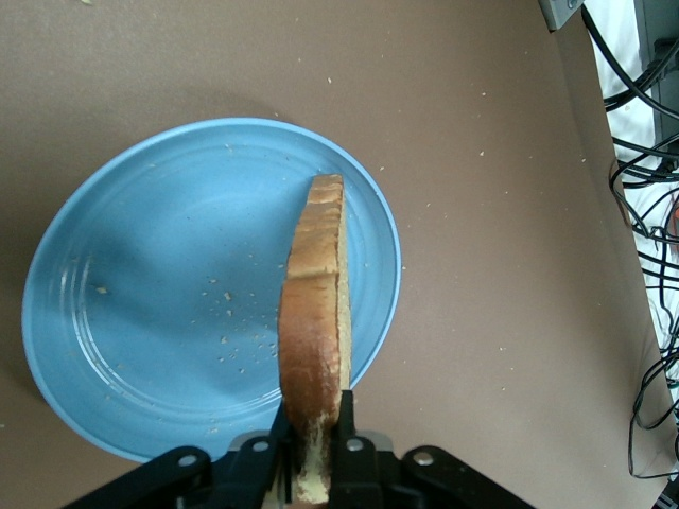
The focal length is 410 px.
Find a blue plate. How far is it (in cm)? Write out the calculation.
Location: (160, 298)
Opposite edges: (32, 376), (382, 195)
Span in pixels = sqrt((382 - 32)**2 + (376 - 195)**2) = 394 px
Real span ~ 19.1 cm
Distance = focal length * real span / span in pixels = 410 * 19.1 / 394 = 19.9 cm
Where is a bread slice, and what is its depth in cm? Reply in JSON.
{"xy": [315, 308], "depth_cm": 12.3}
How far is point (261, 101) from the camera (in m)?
0.216
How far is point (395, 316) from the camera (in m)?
0.320
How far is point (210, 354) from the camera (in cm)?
24.3
